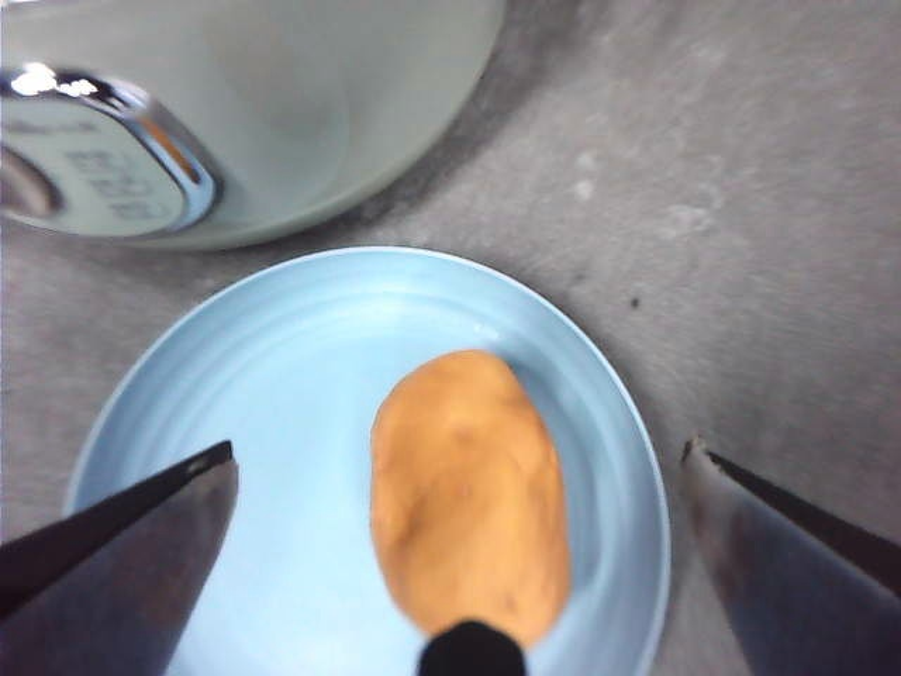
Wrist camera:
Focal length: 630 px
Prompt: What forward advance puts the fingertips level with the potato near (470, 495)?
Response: 0.032m

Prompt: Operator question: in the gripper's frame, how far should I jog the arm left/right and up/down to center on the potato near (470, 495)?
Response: right by 0.003m, then down by 0.032m

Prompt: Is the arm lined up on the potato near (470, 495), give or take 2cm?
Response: no

